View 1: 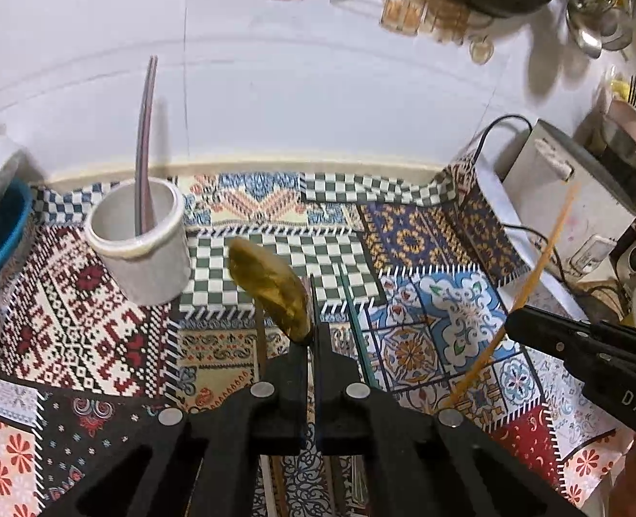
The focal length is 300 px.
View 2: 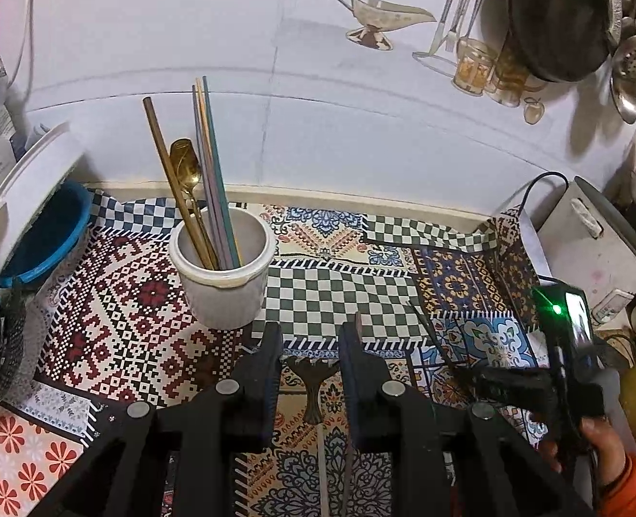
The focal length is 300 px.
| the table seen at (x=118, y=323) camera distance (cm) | 25.5 |
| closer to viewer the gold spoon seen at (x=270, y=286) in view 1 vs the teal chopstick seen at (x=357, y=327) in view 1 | gold spoon |
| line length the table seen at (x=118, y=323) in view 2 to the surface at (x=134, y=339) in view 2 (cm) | 2.9 |
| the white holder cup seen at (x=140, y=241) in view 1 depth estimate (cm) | 19.0 |
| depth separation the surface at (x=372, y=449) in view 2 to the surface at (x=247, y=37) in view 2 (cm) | 17.8 |
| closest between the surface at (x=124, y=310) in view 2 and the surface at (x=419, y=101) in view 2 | surface at (x=124, y=310) in view 2 |
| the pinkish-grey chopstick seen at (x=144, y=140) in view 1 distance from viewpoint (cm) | 22.0 |
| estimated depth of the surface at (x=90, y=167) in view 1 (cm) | 30.6 |
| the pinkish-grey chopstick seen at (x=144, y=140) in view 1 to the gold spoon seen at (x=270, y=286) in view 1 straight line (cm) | 22.3 |
